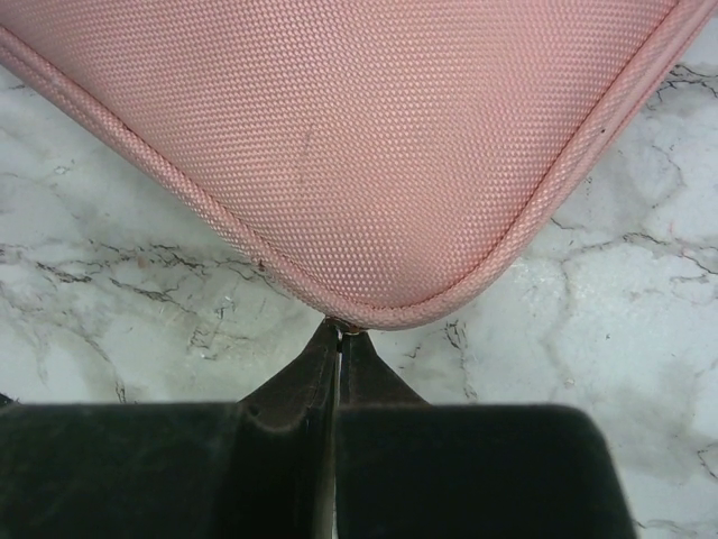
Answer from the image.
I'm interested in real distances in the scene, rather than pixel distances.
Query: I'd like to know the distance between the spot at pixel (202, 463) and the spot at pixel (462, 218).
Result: ~9.1 centimeters
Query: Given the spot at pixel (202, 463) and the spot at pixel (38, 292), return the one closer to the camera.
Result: the spot at pixel (202, 463)
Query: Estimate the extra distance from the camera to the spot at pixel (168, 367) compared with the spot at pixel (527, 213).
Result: ~9.6 centimeters
